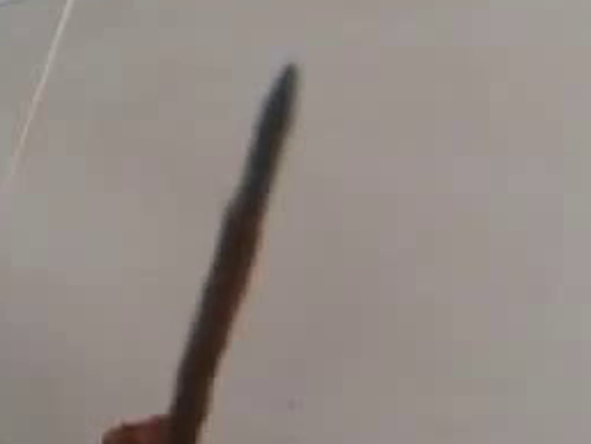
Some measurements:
- distance camera to the spot at pixel (313, 261): 512 millimetres
- estimated 3D distance, the spot at pixel (44, 47) to the spot at pixel (26, 215): 159 millimetres
- estimated 3D distance, the spot at pixel (465, 189) to the spot at pixel (109, 228): 302 millimetres
- measured distance the spot at pixel (313, 261) to the spot at pixel (293, 233): 25 millimetres
- the spot at pixel (26, 215) depth (from camera): 813 millimetres
- the spot at pixel (309, 309) range from camera: 501 millimetres
